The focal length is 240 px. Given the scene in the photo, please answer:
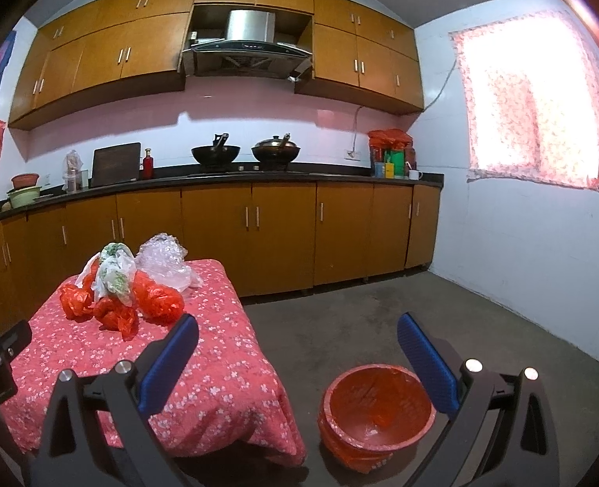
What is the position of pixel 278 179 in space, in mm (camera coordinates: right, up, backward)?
(-114, 350, -1280)

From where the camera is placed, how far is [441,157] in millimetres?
1696

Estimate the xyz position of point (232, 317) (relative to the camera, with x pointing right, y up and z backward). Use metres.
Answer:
(-0.126, -0.137, -0.425)

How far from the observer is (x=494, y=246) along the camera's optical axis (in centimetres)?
131.1

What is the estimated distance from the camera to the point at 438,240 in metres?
1.83

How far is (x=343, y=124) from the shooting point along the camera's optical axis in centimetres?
191.9

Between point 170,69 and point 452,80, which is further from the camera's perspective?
point 452,80

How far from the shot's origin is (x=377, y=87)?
5.069 feet

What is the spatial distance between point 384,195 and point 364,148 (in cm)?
73.1

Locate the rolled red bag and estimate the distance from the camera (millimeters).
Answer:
[158,297], 367 millimeters

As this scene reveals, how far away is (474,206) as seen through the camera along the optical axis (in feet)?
4.80

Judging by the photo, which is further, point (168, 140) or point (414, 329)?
point (168, 140)

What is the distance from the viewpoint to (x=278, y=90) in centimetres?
165.9

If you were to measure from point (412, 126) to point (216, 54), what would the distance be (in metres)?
1.81

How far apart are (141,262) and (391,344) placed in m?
1.10

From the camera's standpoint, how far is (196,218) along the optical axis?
117.7cm

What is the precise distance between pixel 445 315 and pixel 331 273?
80.0 cm

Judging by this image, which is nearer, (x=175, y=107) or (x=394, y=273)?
(x=175, y=107)
